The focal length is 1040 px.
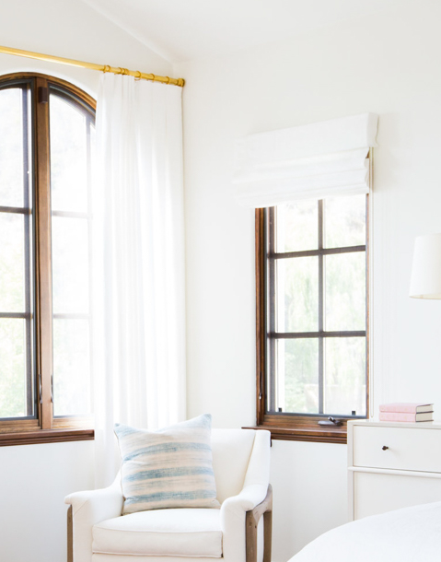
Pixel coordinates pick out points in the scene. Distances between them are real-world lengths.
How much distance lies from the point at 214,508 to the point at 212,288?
1.34 m

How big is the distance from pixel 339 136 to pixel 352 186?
0.24 metres

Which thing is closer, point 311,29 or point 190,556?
point 190,556

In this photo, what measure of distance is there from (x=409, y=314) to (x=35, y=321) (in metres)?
1.73

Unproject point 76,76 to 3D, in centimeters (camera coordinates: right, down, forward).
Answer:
(-70, -99, 508)

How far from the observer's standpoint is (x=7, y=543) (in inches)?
183

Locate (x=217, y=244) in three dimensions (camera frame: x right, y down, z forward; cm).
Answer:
(-2, -18, 524)

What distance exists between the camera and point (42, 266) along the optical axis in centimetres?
492

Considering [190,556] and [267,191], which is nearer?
[190,556]

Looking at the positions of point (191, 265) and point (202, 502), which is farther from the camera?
point (191, 265)

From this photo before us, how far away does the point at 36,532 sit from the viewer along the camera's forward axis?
4760 mm

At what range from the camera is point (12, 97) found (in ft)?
16.2

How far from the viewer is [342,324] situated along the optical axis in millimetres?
4827

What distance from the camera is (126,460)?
430cm

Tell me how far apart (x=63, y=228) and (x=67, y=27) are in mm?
968

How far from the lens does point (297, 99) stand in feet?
16.2

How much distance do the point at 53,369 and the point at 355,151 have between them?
1746 mm

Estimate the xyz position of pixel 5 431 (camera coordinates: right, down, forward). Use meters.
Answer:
(-0.99, 0.70, 4.72)

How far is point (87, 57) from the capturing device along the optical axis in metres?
5.13

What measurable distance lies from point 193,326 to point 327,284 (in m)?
0.79

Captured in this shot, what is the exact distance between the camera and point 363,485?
416 centimetres
